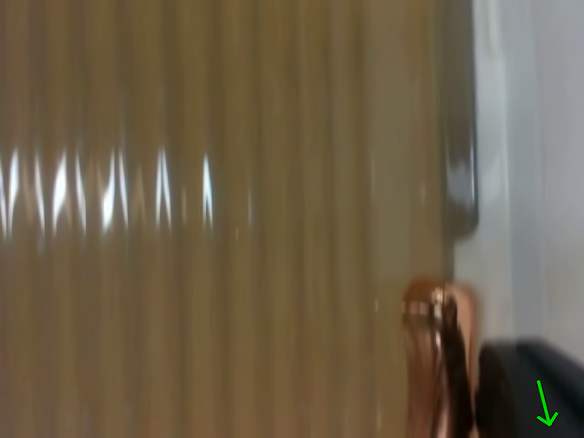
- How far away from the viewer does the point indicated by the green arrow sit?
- Its depth is about 8.5 cm.
